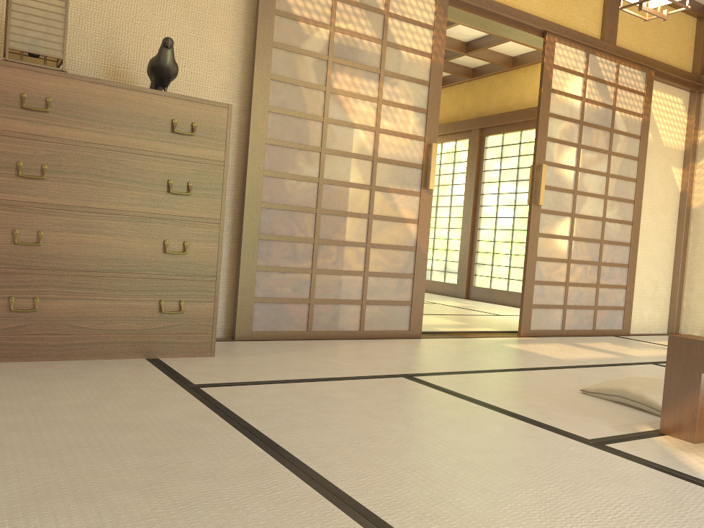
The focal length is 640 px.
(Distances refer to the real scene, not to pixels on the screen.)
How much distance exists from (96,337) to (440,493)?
1.80 meters

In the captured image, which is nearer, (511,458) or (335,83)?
(511,458)

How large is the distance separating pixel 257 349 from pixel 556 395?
148cm

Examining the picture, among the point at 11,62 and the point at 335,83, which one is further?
the point at 335,83

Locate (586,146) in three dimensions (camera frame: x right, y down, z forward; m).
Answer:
(1.84, -0.92, 5.01)

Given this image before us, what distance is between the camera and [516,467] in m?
1.76

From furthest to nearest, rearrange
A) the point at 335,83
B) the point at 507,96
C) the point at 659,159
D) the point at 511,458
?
the point at 507,96, the point at 659,159, the point at 335,83, the point at 511,458

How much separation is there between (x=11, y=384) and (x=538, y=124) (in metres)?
3.86

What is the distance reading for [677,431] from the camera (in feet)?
7.20

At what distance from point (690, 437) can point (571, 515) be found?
3.12 ft

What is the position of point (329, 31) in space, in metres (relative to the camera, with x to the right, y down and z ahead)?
(-0.13, -1.37, 3.78)

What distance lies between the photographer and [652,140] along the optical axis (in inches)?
221

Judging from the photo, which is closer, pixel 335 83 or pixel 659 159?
pixel 335 83

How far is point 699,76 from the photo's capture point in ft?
19.0

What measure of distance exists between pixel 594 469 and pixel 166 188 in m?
2.06

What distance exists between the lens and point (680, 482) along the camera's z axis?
1.74 meters

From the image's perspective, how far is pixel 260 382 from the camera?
2559 millimetres

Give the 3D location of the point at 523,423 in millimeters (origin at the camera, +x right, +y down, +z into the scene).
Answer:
(603, 560, 2237)

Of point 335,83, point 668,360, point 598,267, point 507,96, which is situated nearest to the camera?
point 668,360

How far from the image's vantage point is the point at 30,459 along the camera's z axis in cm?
154

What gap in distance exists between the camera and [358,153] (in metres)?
3.93

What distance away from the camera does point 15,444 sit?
1.64 metres

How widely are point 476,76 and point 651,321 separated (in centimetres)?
407
